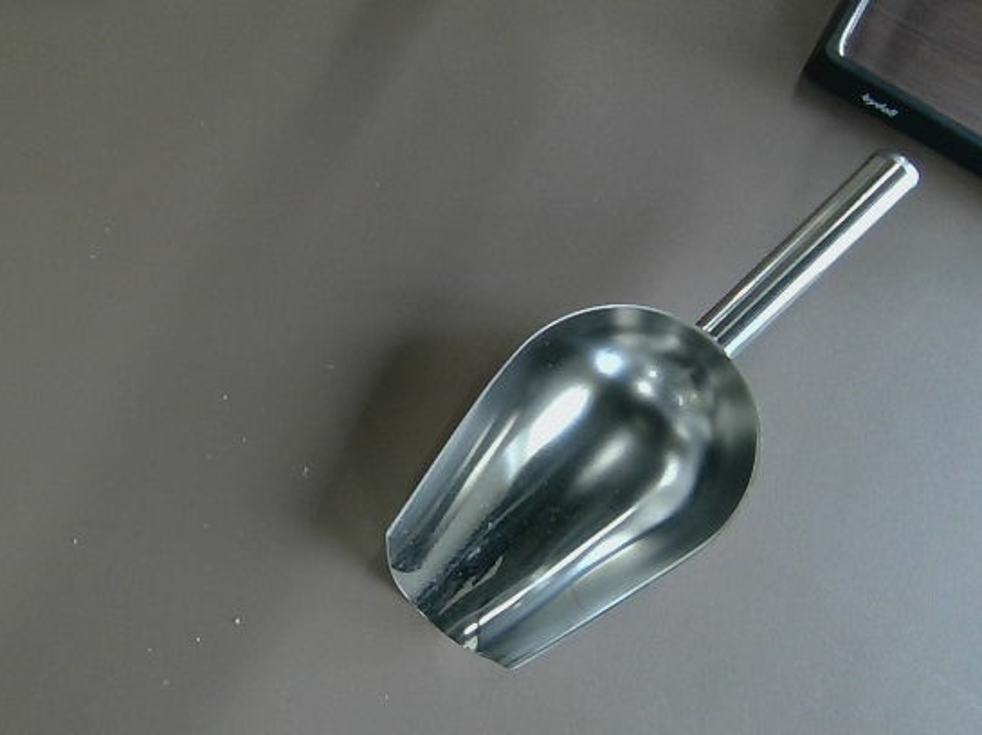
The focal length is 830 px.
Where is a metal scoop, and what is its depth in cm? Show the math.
Position in the image: (599, 460)
Endpoints: (580, 312), (753, 465)
Size in pixels = √((753 − 580)² + (465 − 312)²) = 231 px
Real size ≈ 8.1 cm
Depth = focal length × real size / size in pixels = 830 × 8.1 / 231 = 29.1 cm
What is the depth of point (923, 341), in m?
0.347
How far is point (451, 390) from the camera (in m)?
0.336
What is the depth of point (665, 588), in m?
0.332
